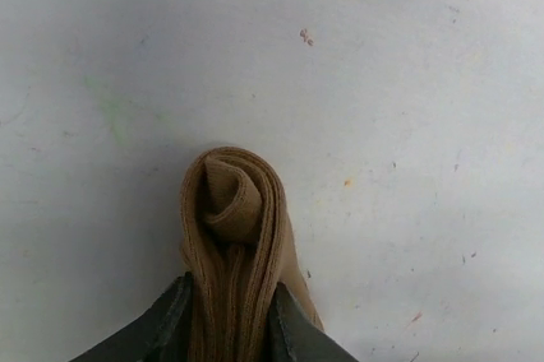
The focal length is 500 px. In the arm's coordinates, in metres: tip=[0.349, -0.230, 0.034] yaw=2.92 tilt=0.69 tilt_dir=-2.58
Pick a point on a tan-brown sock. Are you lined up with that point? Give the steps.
Tan-brown sock: at (239, 244)
Going straight down, the gripper lands at: (200, 258)
Gap right in the picture ≈ 0.002 m
Gap up in the picture ≈ 0.014 m
Picture right, in the arm's axes = (cos(yaw), sin(yaw)) = (cos(2.92), sin(2.92)) = (-0.976, 0.220)
Picture up, in the arm's axes = (-sin(yaw), cos(yaw)) = (-0.220, -0.976)
Move = gap right × picture right + gap up × picture up = 0.002 × (-0.976, 0.220) + 0.014 × (-0.220, -0.976) = (-0.005, -0.013) m
Target = tip + move = (0.349, -0.230) + (-0.005, -0.013) = (0.344, -0.243) m
Length of the move = √((-0.005)² + (-0.013)²) = 0.014 m
Lined up (within 0.02 m)? 0.014 < 0.02, so yes
